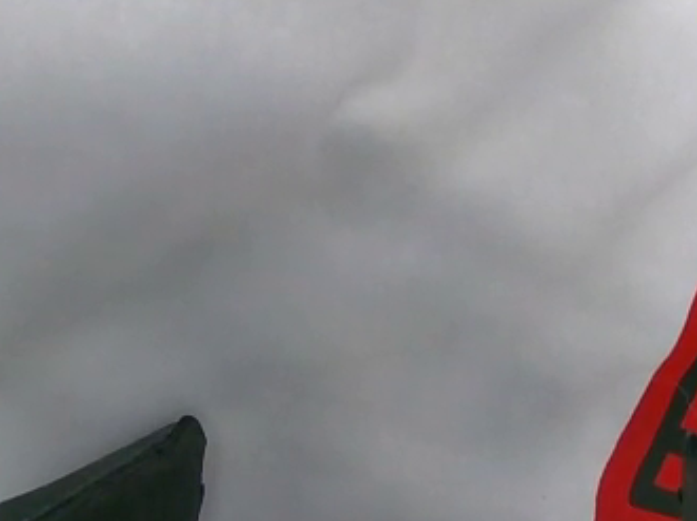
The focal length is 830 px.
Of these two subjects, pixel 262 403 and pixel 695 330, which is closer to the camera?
pixel 262 403

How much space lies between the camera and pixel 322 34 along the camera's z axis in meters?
0.160

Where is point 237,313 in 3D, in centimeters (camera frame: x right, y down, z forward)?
(-2.1, 1.1, 16.7)

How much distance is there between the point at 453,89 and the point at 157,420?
0.088 metres

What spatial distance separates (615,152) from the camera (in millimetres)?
182

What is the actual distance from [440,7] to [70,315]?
0.090 metres

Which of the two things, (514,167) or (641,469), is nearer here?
(514,167)

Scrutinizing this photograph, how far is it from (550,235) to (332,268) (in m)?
0.050

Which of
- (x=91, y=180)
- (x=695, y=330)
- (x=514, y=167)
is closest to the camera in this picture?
(x=91, y=180)

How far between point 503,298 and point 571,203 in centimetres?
2.6

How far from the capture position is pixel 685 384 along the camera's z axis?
0.201 m

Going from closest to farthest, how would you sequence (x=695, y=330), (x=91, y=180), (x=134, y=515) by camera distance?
(x=134, y=515), (x=91, y=180), (x=695, y=330)

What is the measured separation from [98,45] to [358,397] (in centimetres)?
8.2

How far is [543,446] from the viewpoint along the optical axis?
193 millimetres

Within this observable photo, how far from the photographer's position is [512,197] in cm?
17.8

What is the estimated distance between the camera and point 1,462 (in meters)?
0.159

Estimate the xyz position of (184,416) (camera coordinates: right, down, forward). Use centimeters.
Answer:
(-3.0, 2.9, 15.8)

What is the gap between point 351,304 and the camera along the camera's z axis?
0.172 meters

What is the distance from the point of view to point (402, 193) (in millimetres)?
171

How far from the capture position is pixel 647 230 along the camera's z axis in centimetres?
18.9

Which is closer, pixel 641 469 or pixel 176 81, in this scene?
pixel 176 81

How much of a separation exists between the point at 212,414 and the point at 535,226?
0.079m

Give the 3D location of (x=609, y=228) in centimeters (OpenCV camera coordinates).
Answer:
(6.0, -0.8, 18.6)
